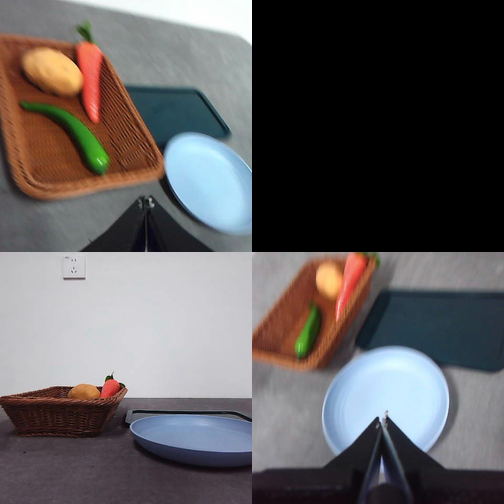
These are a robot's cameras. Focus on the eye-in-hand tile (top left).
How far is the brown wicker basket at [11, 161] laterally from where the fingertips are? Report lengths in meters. 0.143 meters to the left, roughly.
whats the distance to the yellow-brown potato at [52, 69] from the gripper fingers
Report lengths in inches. The fingertips are 13.9 inches from the yellow-brown potato at [52, 69].
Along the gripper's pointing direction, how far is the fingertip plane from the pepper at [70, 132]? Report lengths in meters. Close to 0.271 meters.
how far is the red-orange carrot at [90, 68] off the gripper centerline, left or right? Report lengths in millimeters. Just about 91 millimeters to the left.
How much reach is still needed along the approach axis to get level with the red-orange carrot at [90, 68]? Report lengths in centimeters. The red-orange carrot at [90, 68] is 36.3 centimeters ahead.
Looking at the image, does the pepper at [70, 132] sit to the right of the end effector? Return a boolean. false
